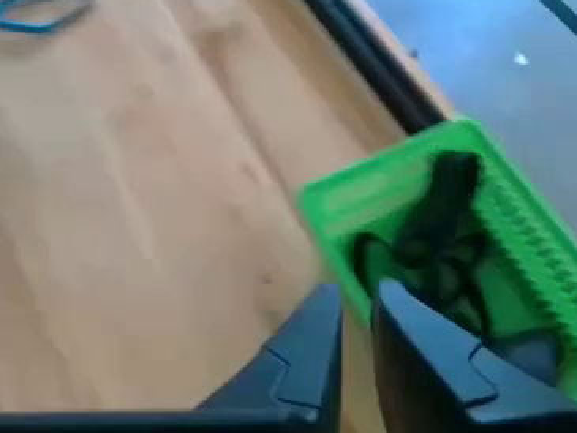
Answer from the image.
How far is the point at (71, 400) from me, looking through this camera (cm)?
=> Looks like 25.9 cm.
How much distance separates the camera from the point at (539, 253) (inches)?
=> The camera is 10.4 in from the point at (539, 253).
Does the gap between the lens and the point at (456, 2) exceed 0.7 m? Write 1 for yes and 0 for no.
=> 1
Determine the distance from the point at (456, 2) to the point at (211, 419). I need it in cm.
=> Roughly 187.6 cm.
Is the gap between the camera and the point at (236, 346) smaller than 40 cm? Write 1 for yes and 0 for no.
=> 1
